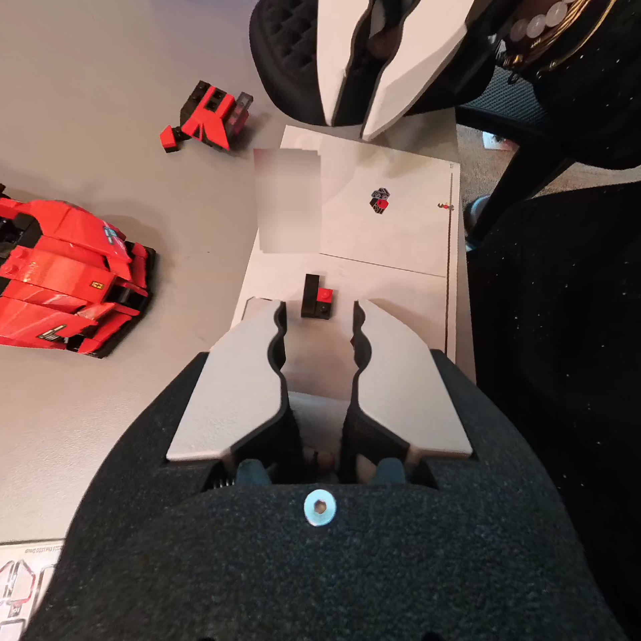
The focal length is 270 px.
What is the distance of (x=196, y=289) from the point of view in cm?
15.2

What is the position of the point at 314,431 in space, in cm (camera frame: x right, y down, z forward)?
(-0.3, 5.5, 13.4)

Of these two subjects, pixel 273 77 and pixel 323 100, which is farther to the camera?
pixel 273 77

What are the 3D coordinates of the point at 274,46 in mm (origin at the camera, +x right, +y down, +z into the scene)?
(-32, -188, 185)

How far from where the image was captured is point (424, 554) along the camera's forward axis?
44 millimetres

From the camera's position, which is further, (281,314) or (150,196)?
(150,196)

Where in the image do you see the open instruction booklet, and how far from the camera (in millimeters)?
[388,236], 172 millimeters

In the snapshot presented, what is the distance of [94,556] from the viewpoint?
0.05 meters

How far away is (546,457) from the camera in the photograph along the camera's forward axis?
0.15 meters

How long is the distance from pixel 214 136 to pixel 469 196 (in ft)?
3.92

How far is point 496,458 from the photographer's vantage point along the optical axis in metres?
0.06

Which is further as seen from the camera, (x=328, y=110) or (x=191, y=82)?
(x=191, y=82)

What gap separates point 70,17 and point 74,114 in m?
0.10

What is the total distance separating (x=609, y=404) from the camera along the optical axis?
0.478 feet

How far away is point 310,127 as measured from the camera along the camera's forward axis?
19.2 centimetres

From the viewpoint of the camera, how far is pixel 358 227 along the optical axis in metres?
0.17

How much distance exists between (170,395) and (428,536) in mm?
71

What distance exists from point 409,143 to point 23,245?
0.23 meters
